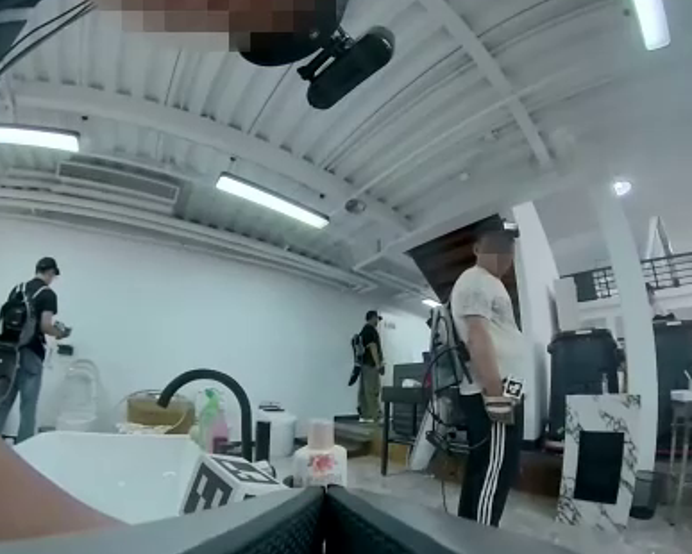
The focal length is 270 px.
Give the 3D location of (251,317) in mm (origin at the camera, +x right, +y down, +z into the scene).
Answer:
(-1316, 524, 3552)

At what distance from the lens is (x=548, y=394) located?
2371 mm

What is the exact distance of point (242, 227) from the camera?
3.657m

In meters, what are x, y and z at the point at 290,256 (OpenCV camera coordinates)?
(-0.766, -0.300, 3.749)

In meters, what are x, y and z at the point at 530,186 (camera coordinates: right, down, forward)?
(1.726, -0.933, 2.349)

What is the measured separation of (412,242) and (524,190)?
1478 mm

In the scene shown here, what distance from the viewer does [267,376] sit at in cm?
340.9

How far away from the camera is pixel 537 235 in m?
3.371

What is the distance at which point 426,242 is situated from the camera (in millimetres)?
3596

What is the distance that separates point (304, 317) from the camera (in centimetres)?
405.4

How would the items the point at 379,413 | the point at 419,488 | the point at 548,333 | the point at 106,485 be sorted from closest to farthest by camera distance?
the point at 106,485 < the point at 419,488 < the point at 548,333 < the point at 379,413

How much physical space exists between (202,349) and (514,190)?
3906 mm

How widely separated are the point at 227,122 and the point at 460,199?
7.855 ft

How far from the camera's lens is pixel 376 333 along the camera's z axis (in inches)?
164.27

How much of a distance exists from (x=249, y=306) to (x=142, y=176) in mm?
2072

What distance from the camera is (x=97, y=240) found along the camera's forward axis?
2.640 m

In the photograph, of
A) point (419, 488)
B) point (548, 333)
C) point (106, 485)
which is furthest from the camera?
point (548, 333)

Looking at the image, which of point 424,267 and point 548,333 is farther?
point 424,267

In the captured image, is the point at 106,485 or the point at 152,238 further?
the point at 152,238

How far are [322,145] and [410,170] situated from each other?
89.0 centimetres

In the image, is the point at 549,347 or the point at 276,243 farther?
the point at 276,243

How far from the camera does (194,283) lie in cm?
324.0

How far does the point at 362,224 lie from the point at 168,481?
3332mm
